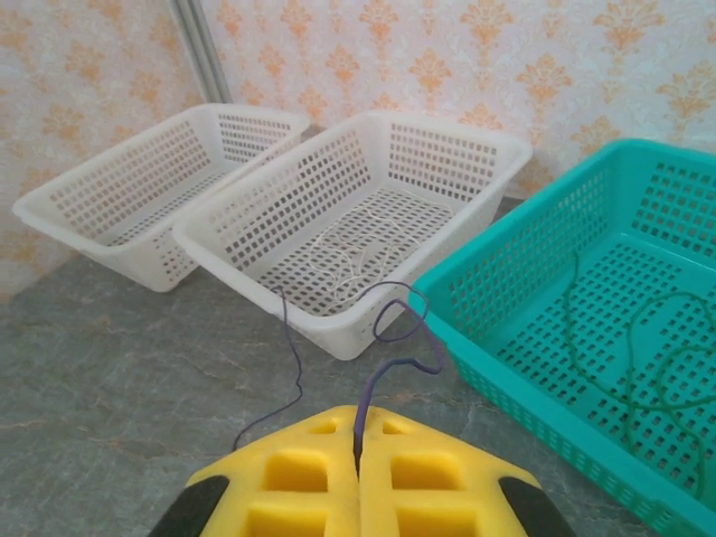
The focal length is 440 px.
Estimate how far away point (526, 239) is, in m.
0.412
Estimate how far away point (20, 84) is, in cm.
57.3
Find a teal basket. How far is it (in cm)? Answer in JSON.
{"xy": [618, 237], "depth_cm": 50.2}
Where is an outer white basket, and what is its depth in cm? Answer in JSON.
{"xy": [113, 207], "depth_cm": 65.7}
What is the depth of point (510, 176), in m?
0.452
